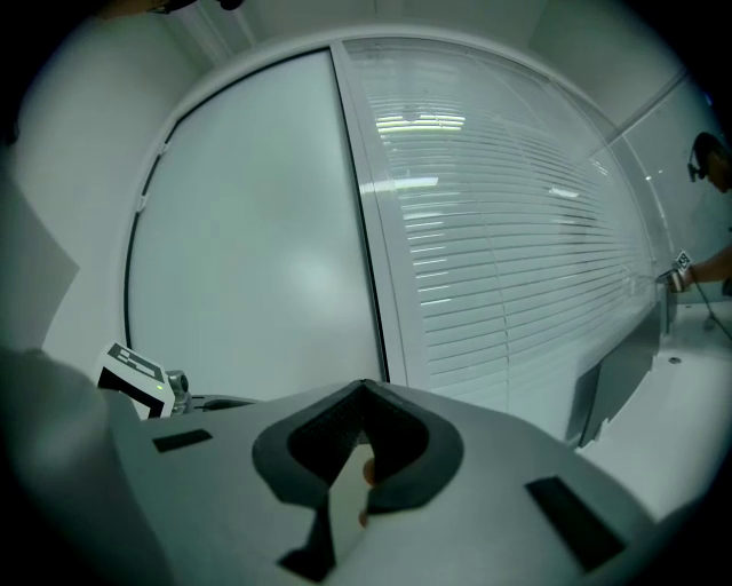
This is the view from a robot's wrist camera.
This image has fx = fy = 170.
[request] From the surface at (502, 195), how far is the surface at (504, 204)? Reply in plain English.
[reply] My estimate is 2.0 cm.
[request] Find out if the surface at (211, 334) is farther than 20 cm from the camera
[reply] yes
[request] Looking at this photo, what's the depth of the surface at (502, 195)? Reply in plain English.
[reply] Estimated at 25.0 cm.
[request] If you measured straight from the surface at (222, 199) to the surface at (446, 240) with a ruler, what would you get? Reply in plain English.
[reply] Just about 47.7 cm.
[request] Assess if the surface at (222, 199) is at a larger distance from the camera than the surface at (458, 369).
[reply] yes
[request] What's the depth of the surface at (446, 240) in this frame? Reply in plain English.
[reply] I'd estimate 25.0 cm.
